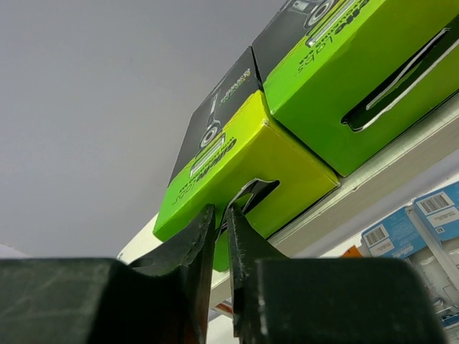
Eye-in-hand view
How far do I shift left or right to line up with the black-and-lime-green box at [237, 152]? Best guess: 0.8 centimetres to the right.
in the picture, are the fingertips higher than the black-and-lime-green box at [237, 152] No.
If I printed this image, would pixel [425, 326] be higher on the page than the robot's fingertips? No.
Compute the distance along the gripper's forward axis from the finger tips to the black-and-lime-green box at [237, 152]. Close to 1.1 centimetres.
